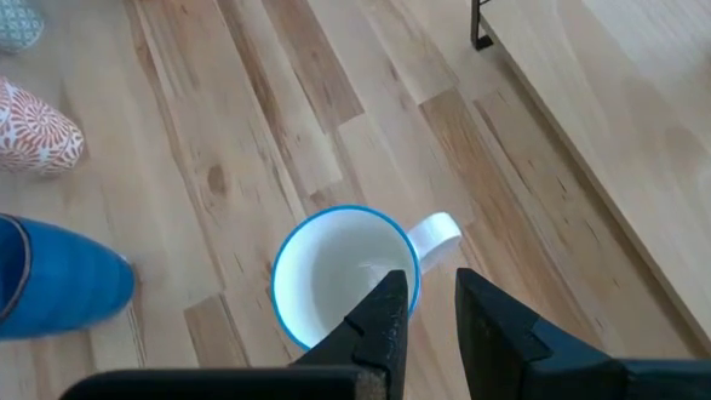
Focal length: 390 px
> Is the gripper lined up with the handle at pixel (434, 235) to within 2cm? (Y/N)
N.
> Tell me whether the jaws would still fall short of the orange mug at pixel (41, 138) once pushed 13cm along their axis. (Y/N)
Y.
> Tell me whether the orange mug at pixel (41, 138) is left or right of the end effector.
Left.
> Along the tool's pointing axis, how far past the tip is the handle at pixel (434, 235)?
4.5in.
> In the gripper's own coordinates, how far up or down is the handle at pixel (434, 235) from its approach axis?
Down by 1.3in.
